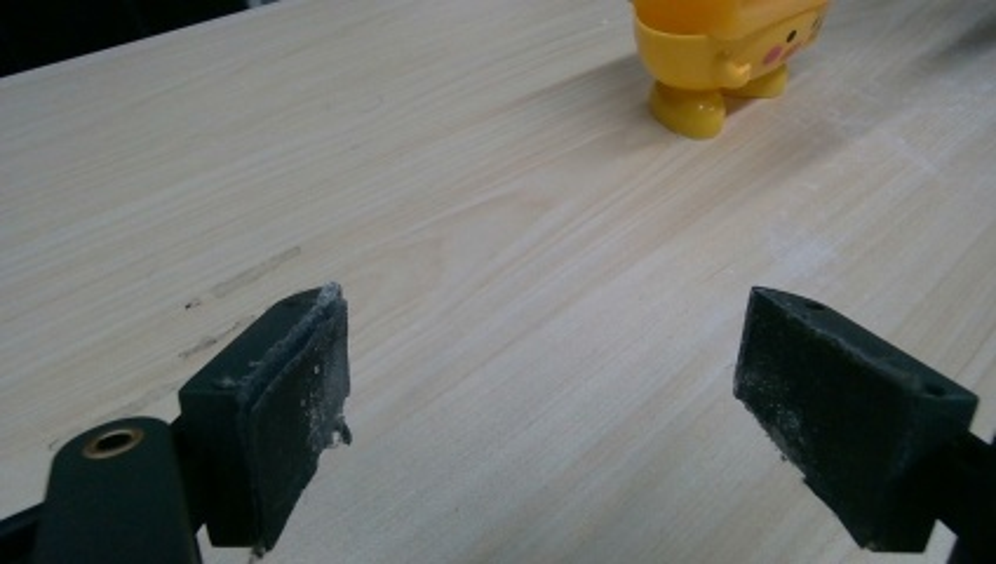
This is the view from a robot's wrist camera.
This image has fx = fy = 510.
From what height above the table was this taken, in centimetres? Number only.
16.6
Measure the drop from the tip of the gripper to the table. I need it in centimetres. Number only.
7.4
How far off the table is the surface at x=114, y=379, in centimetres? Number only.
0.0
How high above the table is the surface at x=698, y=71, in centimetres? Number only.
4.1
